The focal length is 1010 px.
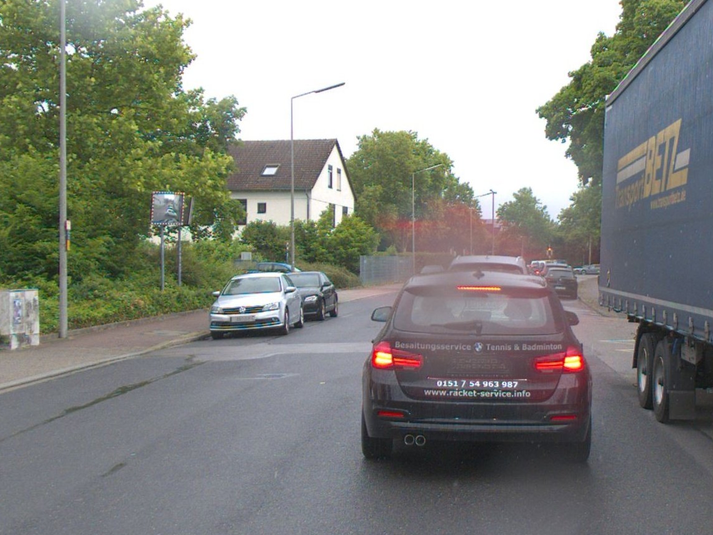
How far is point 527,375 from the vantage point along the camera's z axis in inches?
274

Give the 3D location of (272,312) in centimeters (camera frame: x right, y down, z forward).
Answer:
(-189, 97, 2318)

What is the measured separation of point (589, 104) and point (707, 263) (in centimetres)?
3082

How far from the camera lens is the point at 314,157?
73307 mm

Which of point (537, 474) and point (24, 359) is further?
point (24, 359)

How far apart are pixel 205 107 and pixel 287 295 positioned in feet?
59.7

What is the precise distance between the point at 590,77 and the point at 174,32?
51.3 feet

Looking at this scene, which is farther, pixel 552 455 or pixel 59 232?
pixel 59 232

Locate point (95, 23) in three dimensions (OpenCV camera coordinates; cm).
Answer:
(-739, -664, 2957)

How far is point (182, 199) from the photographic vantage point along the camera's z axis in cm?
3033

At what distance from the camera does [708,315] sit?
7.27 m

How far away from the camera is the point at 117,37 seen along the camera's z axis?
29454 millimetres

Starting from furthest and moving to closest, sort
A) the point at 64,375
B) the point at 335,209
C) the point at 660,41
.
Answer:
the point at 335,209 > the point at 64,375 > the point at 660,41

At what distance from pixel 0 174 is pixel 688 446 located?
22238 millimetres

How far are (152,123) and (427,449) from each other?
2749 centimetres

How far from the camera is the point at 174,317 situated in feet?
95.8

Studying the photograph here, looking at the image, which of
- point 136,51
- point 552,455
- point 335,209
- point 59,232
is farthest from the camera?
point 335,209

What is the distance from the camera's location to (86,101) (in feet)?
104

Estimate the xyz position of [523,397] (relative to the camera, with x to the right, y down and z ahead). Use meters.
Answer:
(1.15, 0.86, 6.90)

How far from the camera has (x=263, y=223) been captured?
63.0 m

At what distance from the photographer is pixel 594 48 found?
42341 millimetres

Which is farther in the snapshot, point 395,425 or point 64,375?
point 64,375

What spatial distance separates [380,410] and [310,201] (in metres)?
63.2
